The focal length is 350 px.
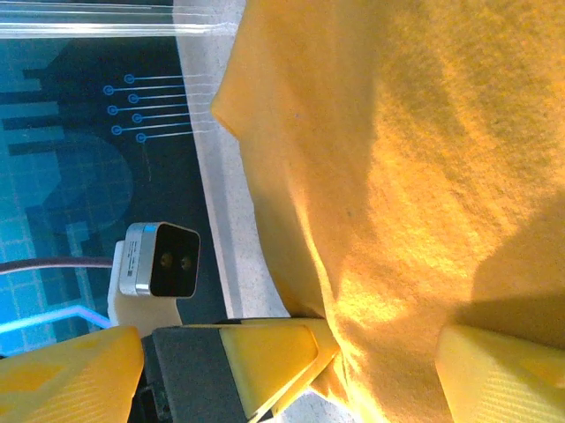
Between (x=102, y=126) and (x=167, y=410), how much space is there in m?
0.609

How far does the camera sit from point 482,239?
0.278 feet

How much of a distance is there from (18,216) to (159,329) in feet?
1.940

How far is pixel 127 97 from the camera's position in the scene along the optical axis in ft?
2.100

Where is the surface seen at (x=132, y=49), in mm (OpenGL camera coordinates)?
(-284, 311, -643)

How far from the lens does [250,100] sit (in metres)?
0.167

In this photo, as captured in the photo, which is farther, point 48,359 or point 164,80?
point 164,80

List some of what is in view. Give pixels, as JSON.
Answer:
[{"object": "cloth", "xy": [415, 159]}]

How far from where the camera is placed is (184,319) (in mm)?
673

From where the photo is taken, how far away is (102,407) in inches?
2.97

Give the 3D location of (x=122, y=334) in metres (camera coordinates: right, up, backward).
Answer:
(-0.040, -0.029, -0.084)

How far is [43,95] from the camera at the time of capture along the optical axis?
0.596 meters

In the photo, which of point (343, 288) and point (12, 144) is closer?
point (343, 288)

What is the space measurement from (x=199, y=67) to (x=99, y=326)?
489 mm

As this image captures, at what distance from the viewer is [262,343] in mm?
139

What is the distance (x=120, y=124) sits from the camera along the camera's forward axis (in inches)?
25.03

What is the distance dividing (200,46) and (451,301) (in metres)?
0.426
